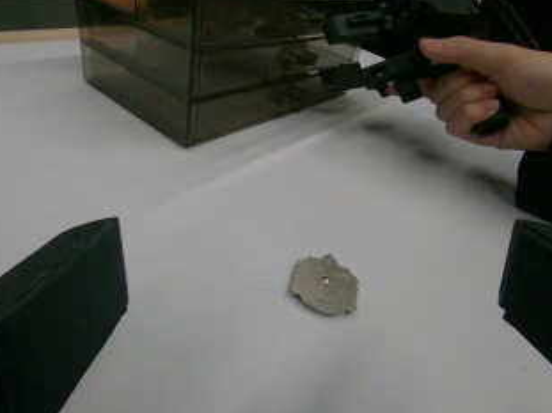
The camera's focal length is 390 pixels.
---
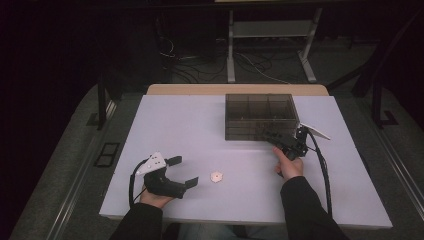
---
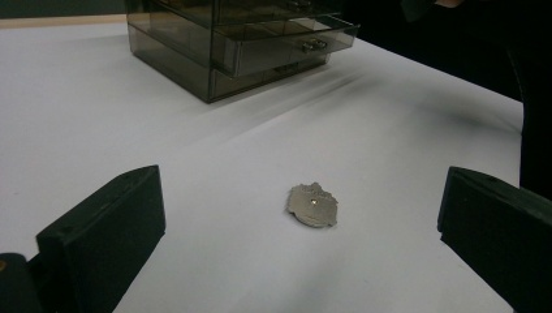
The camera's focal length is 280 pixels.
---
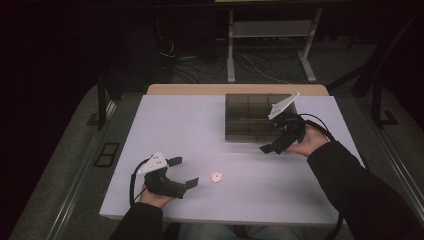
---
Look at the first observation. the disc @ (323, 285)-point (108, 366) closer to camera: Point (108, 366)
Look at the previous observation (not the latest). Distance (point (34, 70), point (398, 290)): 35 cm
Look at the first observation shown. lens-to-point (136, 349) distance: 15 cm
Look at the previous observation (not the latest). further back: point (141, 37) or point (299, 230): Point (141, 37)
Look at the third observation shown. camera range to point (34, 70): 26 cm
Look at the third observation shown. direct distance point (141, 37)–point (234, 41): 13 cm
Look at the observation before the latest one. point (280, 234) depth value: 17 cm
